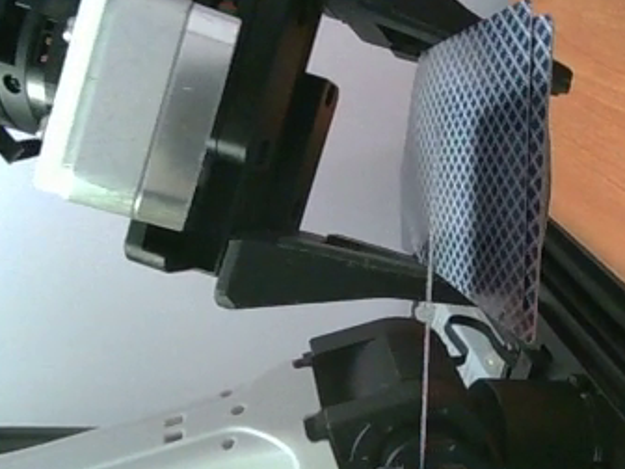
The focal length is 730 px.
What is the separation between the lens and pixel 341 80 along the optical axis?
586 mm

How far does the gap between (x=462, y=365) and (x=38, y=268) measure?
1.145 feet

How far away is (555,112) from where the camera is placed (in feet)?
1.45

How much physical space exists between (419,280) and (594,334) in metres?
0.22

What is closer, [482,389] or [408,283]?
[408,283]

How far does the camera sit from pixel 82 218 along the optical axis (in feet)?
1.99

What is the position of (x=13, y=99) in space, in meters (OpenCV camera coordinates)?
(-0.086, -0.039, 0.227)

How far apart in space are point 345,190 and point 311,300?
43.4 centimetres

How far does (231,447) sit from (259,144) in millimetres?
166

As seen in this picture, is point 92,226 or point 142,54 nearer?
point 142,54

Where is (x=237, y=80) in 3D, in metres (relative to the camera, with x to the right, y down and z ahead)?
(-0.019, -0.040, 0.196)

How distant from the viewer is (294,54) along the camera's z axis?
0.677ft

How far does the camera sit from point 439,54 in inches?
7.68

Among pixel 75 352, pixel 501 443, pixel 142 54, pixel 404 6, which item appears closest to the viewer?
pixel 142 54

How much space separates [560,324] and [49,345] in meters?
0.44

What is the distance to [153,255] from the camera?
0.20 meters

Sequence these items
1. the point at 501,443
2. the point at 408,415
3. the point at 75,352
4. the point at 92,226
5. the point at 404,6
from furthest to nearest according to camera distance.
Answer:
the point at 75,352 → the point at 92,226 → the point at 501,443 → the point at 408,415 → the point at 404,6

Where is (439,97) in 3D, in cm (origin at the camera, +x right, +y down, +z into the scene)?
(3.4, -3.7, 19.4)

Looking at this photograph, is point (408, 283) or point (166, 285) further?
point (166, 285)

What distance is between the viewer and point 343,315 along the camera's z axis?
676 millimetres

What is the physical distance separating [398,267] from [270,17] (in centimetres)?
7.4

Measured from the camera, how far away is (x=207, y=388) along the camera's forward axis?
0.69 m

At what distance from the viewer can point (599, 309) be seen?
0.38 m
